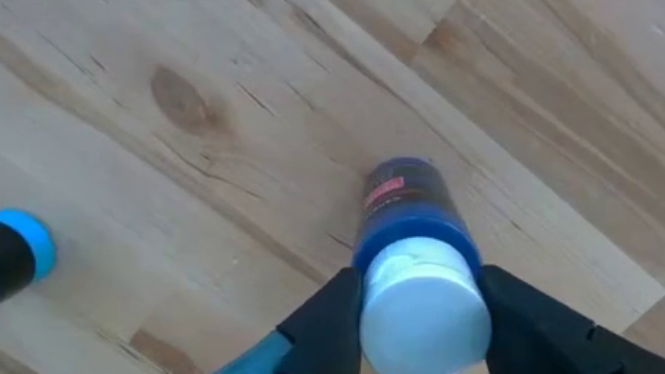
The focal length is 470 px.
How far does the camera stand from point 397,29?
0.17 meters

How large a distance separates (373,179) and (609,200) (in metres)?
0.10

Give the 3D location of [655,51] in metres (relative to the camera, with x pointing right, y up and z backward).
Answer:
(0.118, 0.050, -0.161)

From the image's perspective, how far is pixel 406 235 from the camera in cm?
11.4

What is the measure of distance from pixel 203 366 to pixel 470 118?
0.541 feet

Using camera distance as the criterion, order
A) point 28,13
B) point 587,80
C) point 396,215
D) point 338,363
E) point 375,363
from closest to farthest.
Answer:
point 338,363, point 375,363, point 396,215, point 587,80, point 28,13

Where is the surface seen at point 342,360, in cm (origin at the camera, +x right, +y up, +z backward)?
(0.2, -2.7, -7.3)

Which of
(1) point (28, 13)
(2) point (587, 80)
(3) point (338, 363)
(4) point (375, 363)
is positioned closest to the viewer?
(3) point (338, 363)

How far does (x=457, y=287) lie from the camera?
90 millimetres

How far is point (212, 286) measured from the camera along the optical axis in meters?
0.21

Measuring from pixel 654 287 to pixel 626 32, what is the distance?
105 mm

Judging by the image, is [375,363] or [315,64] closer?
[375,363]

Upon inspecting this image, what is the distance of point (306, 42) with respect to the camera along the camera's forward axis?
0.18 metres

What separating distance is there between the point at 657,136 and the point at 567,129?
0.04 m

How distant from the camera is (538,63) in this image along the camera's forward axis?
0.17 metres

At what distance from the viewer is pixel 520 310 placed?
0.08m

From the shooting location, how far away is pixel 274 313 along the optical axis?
211mm

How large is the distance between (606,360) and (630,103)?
0.14 m

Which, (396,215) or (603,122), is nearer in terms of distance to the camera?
(396,215)

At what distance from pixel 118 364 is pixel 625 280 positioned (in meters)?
0.23

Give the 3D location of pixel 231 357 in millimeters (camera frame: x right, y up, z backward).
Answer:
(-46, -79, -221)

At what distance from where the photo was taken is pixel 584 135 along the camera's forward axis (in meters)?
0.17

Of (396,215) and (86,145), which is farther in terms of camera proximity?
(86,145)
